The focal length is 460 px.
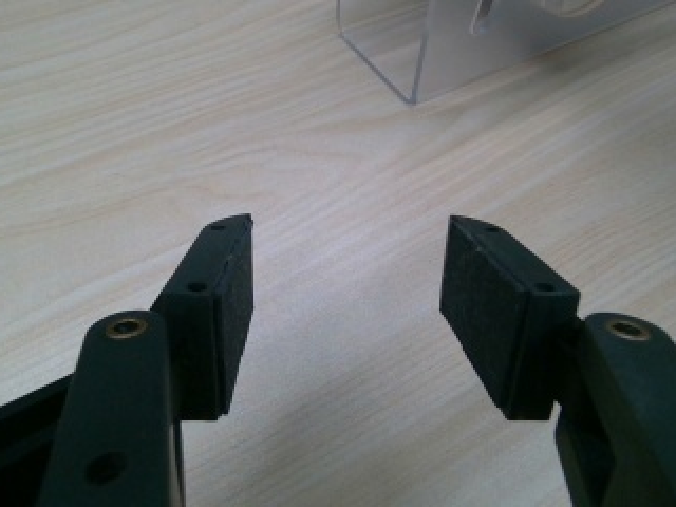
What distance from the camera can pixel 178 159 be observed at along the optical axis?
0.613 feet

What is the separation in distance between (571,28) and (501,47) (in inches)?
1.88

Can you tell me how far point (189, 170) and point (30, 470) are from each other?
139 mm

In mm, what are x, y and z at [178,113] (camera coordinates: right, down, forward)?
(-71, -63, 201)

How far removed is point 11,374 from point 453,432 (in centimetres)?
13.5

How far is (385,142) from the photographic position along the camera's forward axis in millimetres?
196

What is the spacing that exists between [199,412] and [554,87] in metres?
0.215

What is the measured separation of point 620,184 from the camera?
0.616 ft

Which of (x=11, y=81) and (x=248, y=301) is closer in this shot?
(x=248, y=301)

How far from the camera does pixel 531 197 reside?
7.18 inches

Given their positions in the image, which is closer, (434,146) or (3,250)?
(3,250)

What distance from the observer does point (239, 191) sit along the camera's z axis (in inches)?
7.05

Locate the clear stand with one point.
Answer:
(421, 53)

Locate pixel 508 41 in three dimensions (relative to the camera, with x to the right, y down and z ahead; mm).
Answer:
(77, -96, 211)

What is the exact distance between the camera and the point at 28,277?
15.5cm

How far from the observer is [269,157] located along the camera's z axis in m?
0.189

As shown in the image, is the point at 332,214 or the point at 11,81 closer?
the point at 332,214

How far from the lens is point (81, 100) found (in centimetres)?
20.4
